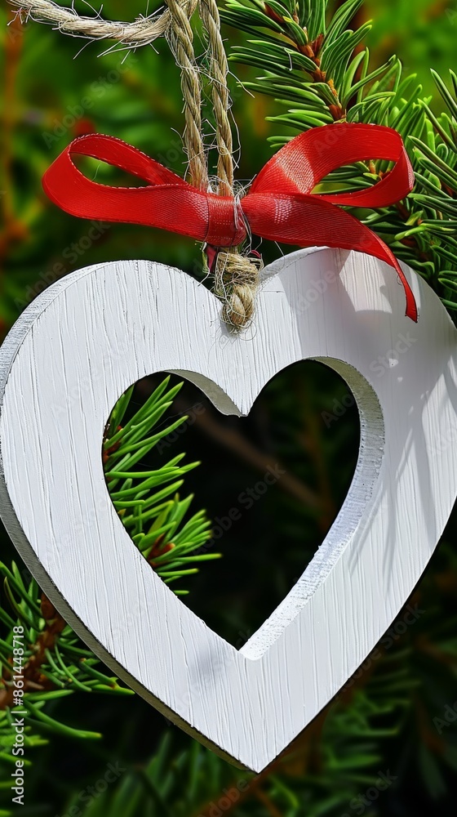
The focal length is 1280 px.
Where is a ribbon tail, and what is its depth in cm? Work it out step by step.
Position in the image: (318, 229)
Edges: (245, 197), (411, 290)
Size in pixels = √((411 − 245)² + (290 − 197)²) = 190 px
Physical size ≈ 3.7 cm
Depth = focal length × physical size ÷ size in pixels = 1280 × 3.7 ÷ 190 = 24.9 cm
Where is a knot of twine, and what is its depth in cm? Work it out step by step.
Position in the image: (237, 287)
Edges: (235, 252), (239, 329)
Size in pixels = √((239 − 235)² + (329 − 252)²) = 77 px
Physical size ≈ 1.5 cm
Depth = focal length × physical size ÷ size in pixels = 1280 × 1.5 ÷ 77 = 24.9 cm
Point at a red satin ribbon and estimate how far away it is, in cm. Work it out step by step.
Position in the image: (262, 201)
Edges: (43, 185), (405, 194)
Size in pixels = √((405 − 43)² + (194 − 185)²) = 362 px
Physical size ≈ 7.0 cm
Depth = focal length × physical size ÷ size in pixels = 1280 × 7.0 ÷ 362 = 24.8 cm
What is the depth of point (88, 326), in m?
0.226
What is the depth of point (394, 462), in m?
0.272
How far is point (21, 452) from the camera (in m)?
0.218
